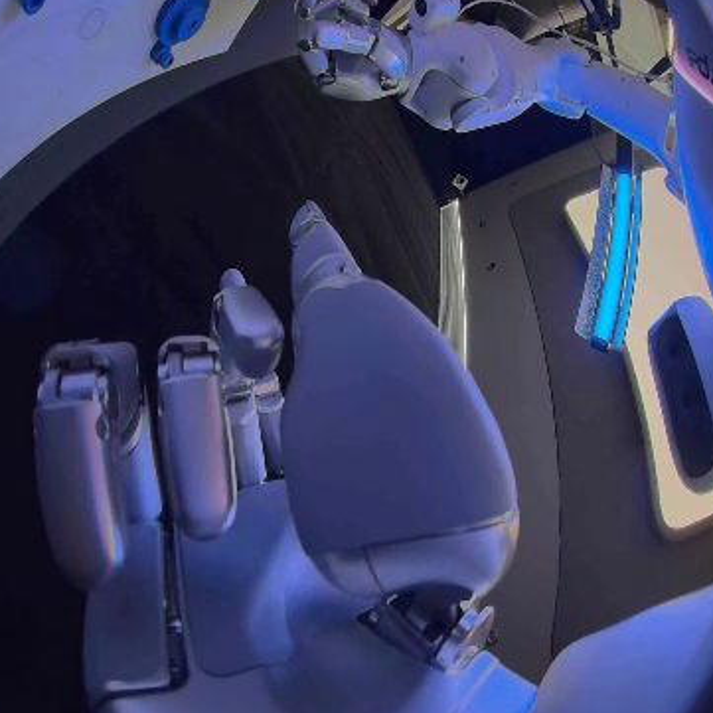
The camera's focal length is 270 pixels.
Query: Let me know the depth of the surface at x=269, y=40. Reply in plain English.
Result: The z-distance from the camera to the surface at x=269, y=40 is 13.7 in.
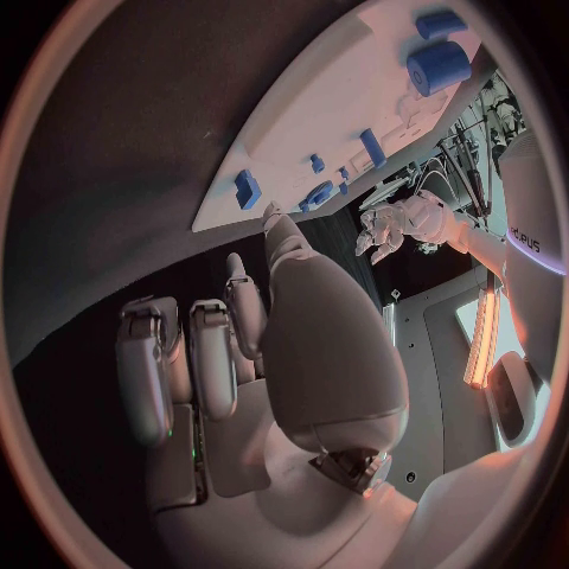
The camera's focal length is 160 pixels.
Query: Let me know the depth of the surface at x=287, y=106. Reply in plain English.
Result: The z-distance from the camera to the surface at x=287, y=106 is 3.0 in.
